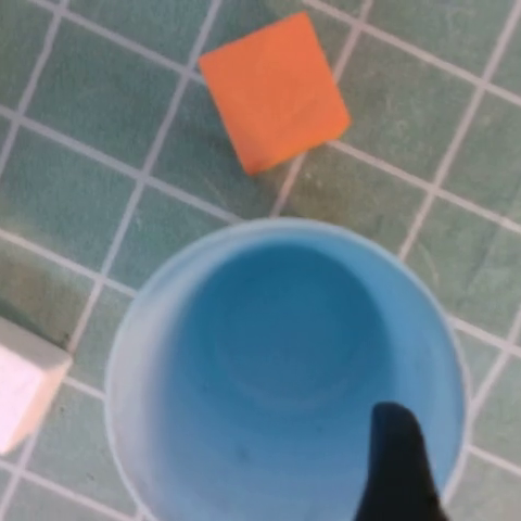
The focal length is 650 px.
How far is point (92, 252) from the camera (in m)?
0.233
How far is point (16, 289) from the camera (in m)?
0.234
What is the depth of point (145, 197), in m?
0.231
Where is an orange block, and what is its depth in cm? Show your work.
Location: (275, 90)
Opposite edges: (250, 34), (301, 153)
Size in the image = √((301 − 250)² + (153 − 34)²) = 129 px
Physical size ≈ 3.8 cm
Depth = focal length × physical size ÷ size in the image = 650 × 3.8 ÷ 129 = 19.1 cm
